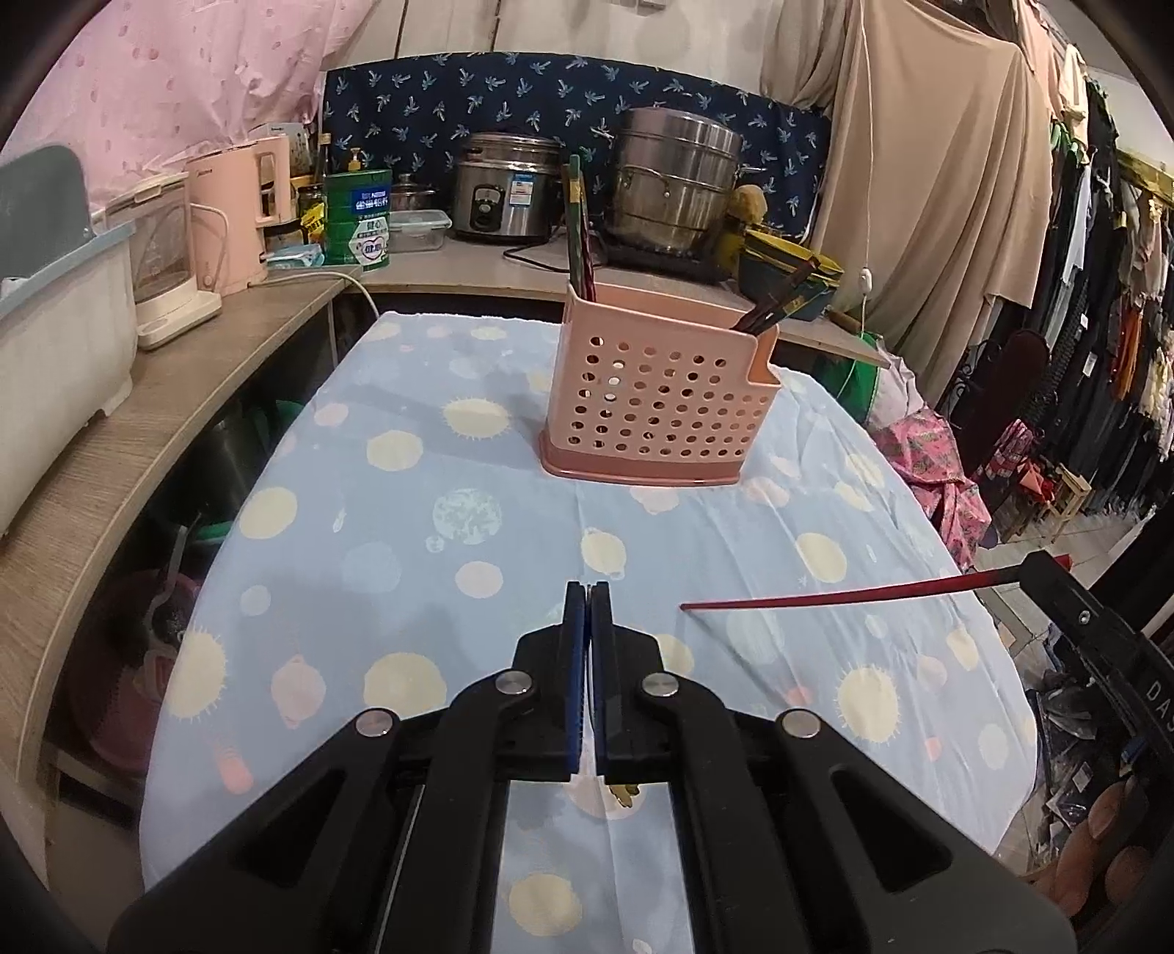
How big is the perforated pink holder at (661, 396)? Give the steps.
Real span ≈ 16.0 cm
Edge pixels: (646, 484), (680, 298)
Span in the image = √((680 − 646)² + (484 − 298)²) = 189 px
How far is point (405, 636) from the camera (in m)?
0.236
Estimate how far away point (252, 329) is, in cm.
40.9
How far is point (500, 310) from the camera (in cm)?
70.1
